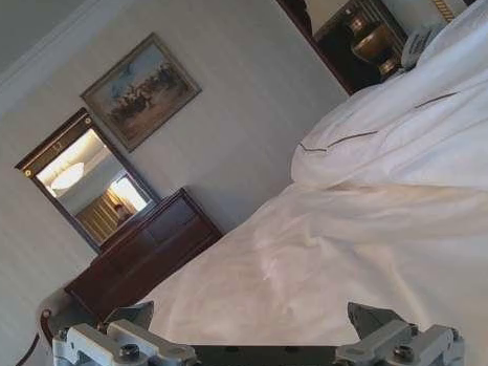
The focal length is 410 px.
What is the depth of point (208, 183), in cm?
346.5
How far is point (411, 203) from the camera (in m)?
0.62
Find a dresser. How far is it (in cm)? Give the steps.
Location: (142, 255)
Endpoints: (80, 304), (201, 210)
Apparent size = √((201 − 80)² + (304 − 210)²) = 153 px
True size ≈ 113.4 cm
Depth = focal length × true size / apparent size = 410 × 113.4 / 153 = 303.9 cm
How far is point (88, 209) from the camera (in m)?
3.40
